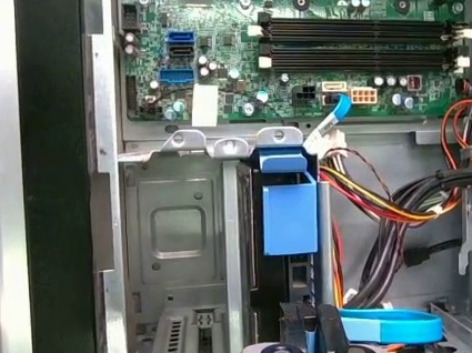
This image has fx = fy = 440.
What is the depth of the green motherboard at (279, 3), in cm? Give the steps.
True size ~ 24.4 cm
Endpoints: (122, 3), (463, 3)
Size in pixels = 463 - 122 = 341 px
Depth = focal length * true size / size in pixels = 440 * 24.4 / 341 = 31.5 cm
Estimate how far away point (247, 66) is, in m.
0.301
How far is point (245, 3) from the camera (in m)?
0.299
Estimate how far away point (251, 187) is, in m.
0.165
